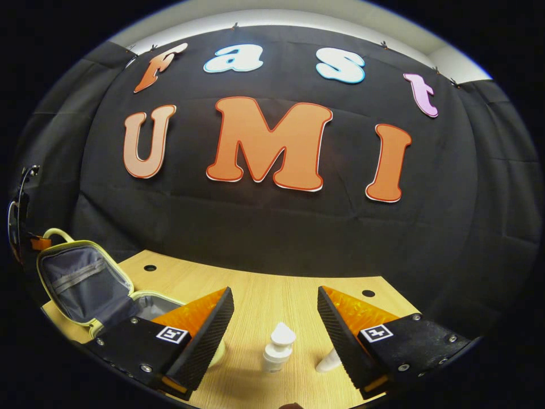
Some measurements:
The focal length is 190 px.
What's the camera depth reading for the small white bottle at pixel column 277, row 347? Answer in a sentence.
Looking through the camera, the small white bottle at pixel column 277, row 347 is about 7.5 inches away.
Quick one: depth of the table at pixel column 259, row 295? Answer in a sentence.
The photo places the table at pixel column 259, row 295 at a depth of 20.3 inches.
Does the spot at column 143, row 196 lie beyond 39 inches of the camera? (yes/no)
no
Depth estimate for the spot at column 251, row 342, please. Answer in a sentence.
The distance from the camera to the spot at column 251, row 342 is 12.0 inches.
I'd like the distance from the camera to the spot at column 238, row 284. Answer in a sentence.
The range from the camera to the spot at column 238, row 284 is 22.2 inches.
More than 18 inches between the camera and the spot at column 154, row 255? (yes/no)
yes
